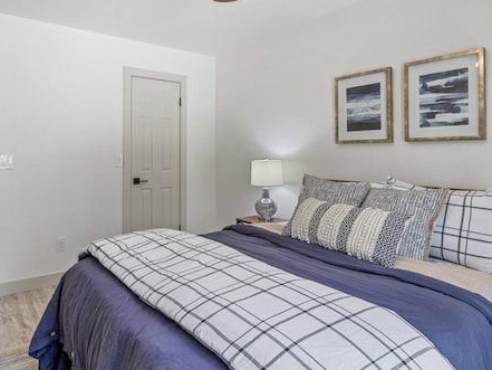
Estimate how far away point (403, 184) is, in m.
2.29
